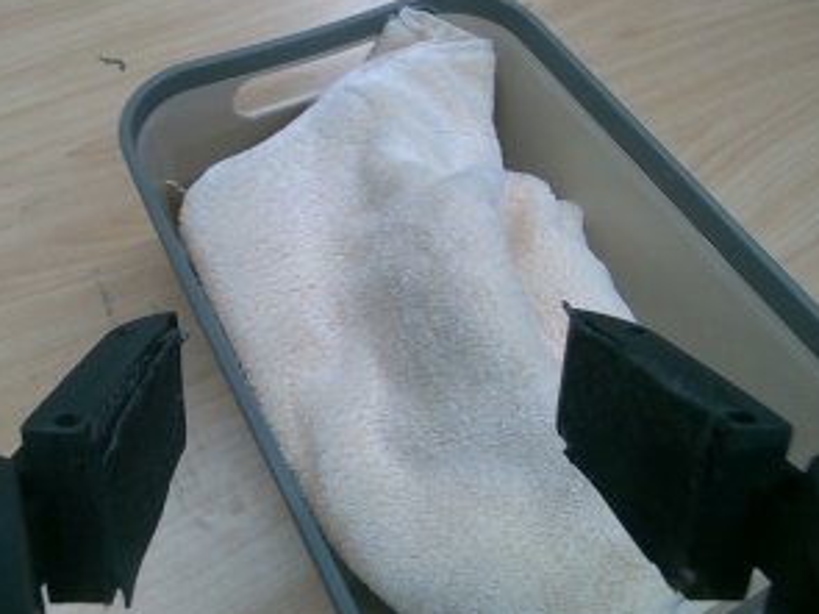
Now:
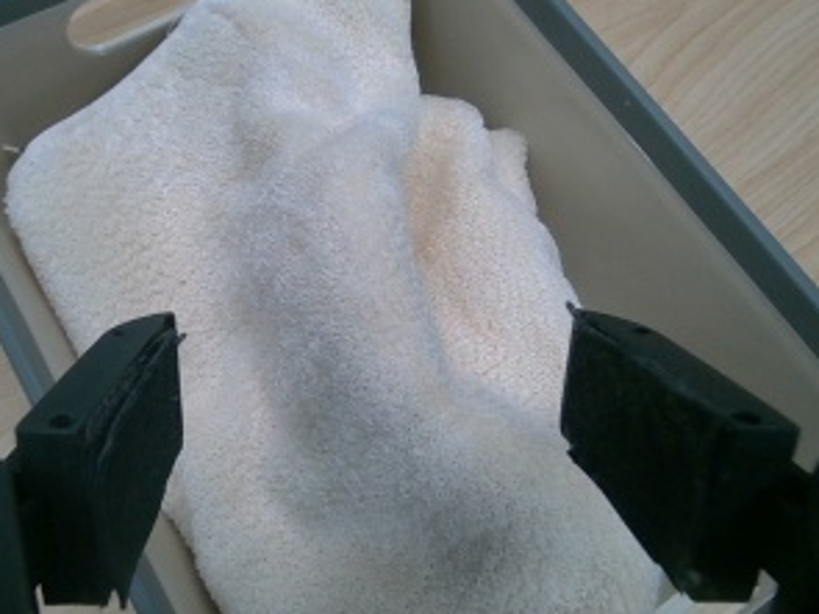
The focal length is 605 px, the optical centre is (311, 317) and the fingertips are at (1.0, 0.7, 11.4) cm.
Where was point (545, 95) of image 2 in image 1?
[599, 173]
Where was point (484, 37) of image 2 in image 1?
[551, 129]
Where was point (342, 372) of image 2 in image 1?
[459, 334]
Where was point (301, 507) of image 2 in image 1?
[413, 450]
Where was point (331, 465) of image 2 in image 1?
[445, 411]
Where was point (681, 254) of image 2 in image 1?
[715, 293]
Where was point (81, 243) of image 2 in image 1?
[242, 244]
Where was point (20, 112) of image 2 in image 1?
[186, 156]
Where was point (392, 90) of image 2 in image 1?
[482, 158]
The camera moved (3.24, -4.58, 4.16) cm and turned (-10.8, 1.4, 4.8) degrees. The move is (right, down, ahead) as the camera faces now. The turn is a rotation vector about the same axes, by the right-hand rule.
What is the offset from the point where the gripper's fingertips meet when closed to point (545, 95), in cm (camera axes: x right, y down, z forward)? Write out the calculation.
In image 1: (599, 173)
Lens distortion: small
Without the rotation = (599, 173) rotated by (10.8, -1.4, -4.8) degrees = (582, 23)
Parallax in y = 23 - 95 = -72 px
Pixels from centre = 23 - 317 = -294 px
Depth = (focal length · move down - pixels from centre · move ahead) / parallax = (605 · (-4.58) - (-294) · 4.16) / (-72) = (-2770.9 - (-1223.04)) / (-72) = -1547.86 / (-72) = 21.5 cm
Right of the camera = (x - centre x) · depth / focal length = (545 - 311) · 21.5 / 605 = 8.3 cm
Down from the camera = (y - centre y) · depth / focal length = (95 - 317) · 21.5 / 605 = -7.9 cm
Offset = (right, down, depth) - fingertips = (8.3, -7.9, 21.5) - (1.0, 0.7, 11.4) = (7.3, -8.6, 10.1) cm
Would closing now pinch that exact spot? no
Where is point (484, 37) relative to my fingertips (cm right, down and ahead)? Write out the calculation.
In image 1: (551, 129)
Lens distortion: small
Without the rotation = (551, 129) rotated by (10.8, -1.4, -4.8) degrees = (531, -24)
Parallax in y = -24 - 37 = -61 px
Pixels from centre = -24 - 317 = -341 px
Depth = (focal length · move down - pixels from centre · move ahead) / parallax = (605 · (-4.58) - (-341) · 4.16) / (-61) = (-2770.9 - (-1418.56)) / (-61) = -1352.34 / (-61) = 22.2 cm
Right of the camera = (x - centre x) · depth / focal length = (484 - 311) · 22.2 / 605 = 6.3 cm
Down from the camera = (y - centre y) · depth / focal length = (37 - 317) · 22.2 / 605 = -10.3 cm
Offset = (right, down, depth) - fingertips = (6.3, -10.3, 22.2) - (1.0, 0.7, 11.4) = (5.3, -11.0, 10.8) cm
Would closing now pinch that exact spot? no
